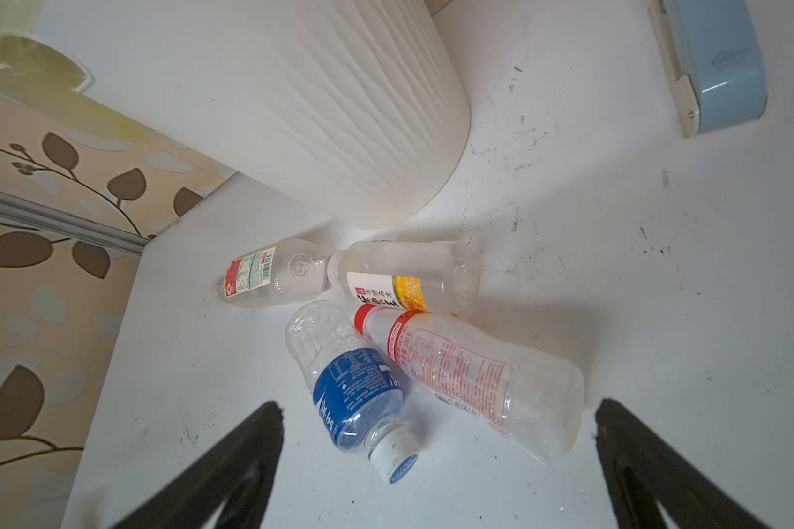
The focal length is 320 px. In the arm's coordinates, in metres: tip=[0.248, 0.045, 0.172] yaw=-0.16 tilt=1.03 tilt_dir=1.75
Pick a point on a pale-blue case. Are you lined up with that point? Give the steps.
Pale-blue case: at (709, 49)
Where the gripper would land if lowered straight down: (525, 414)
Error right in the image ≈ 0.145 m
Error up in the image ≈ 0.197 m
Image right, in the arm's axes = (cos(yaw), sin(yaw)) = (cos(-0.16), sin(-0.16)) = (0.987, -0.159)
Image up, in the arm's axes = (-sin(yaw), cos(yaw)) = (0.159, 0.987)
Move = error right × image right + error up × image up = 0.145 × (0.987, -0.159) + 0.197 × (0.159, 0.987) = (0.174, 0.171) m
Goal = tip + move = (0.248, 0.045) + (0.174, 0.171) = (0.422, 0.216) m
Distance to move = √(0.174² + 0.171²) = 0.244 m
Lined up (within 0.02 m)? 0.244 ≥ 0.02, so no
